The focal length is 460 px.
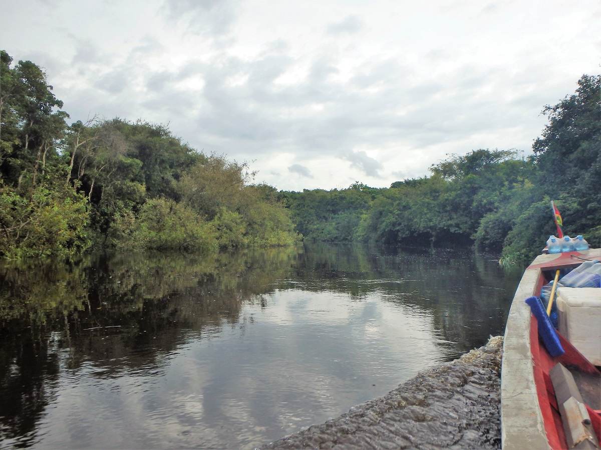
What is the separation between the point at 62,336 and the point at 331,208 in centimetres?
7193

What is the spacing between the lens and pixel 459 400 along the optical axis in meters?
3.82

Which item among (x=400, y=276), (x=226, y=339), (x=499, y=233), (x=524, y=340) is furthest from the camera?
(x=499, y=233)

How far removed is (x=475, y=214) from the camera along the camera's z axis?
35.3 metres

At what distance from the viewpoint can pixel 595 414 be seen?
2.59 metres

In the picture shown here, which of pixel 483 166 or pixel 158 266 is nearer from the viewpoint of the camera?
pixel 158 266

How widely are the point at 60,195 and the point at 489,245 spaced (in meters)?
25.6

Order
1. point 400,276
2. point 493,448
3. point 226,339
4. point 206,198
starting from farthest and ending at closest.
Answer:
point 206,198 → point 400,276 → point 226,339 → point 493,448

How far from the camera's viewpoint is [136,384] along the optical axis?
14.9 ft

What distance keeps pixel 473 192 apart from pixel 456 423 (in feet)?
113

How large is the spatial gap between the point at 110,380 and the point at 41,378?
0.70m

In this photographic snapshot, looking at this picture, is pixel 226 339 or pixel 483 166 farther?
pixel 483 166

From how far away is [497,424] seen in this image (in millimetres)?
3396

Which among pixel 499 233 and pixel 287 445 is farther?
pixel 499 233

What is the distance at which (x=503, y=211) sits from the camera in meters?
24.0

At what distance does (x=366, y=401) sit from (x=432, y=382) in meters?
0.67

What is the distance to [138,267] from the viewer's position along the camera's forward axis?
16250mm

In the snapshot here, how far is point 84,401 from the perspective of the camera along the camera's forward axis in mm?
4090

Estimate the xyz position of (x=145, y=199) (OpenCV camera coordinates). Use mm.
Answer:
(-9774, -1600, 28953)

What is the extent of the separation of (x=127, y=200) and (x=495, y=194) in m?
24.1

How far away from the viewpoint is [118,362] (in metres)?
5.25

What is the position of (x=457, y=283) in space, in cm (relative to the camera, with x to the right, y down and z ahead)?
(440, 165, 1286)

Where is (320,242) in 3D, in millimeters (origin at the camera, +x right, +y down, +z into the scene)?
(2684, 2412, 62094)
